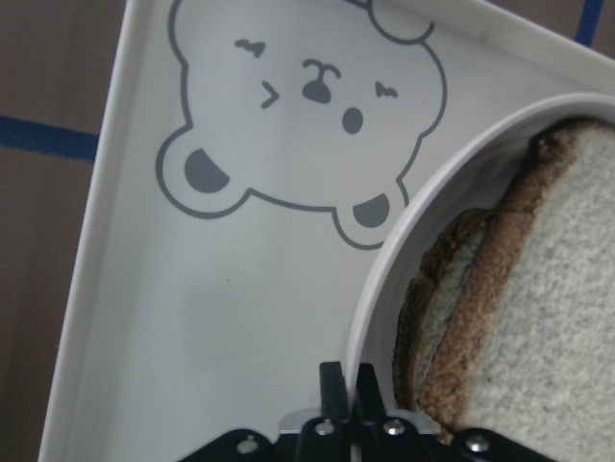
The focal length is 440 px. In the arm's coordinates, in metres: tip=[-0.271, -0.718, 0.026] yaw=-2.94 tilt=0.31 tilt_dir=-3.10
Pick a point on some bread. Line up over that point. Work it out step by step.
Bread: pixel (517, 361)
Where the gripper would land: (317, 357)
Error right in the image ≈ 0.076 m
Error up in the image ≈ 0.001 m
Image right, in the arm's axes = (cos(yaw), sin(yaw)) = (cos(-2.94), sin(-2.94)) = (-0.980, -0.200)
Image up, in the arm's axes = (-sin(yaw), cos(yaw)) = (0.200, -0.980)
Move = error right × image right + error up × image up = 0.076 × (-0.980, -0.200) + 0.001 × (0.200, -0.980) = (-0.074, -0.016) m
New position = tip + move = (-0.271, -0.718) + (-0.074, -0.016) = (-0.345, -0.734) m
Length of the move = √((-0.074)² + (-0.016)²) = 0.076 m
Lined up to begin with (within 0.02 m)? 0.076 ≥ 0.02, so no
